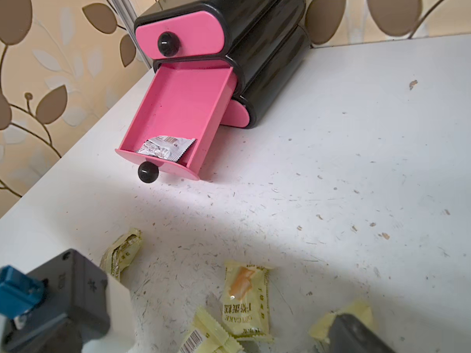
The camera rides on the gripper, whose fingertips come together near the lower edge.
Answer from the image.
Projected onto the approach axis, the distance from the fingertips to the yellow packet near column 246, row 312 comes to 10.4 centimeters.
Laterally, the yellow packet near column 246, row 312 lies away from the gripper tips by 4.3 centimeters right.
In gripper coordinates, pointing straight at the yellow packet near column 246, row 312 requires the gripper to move down.
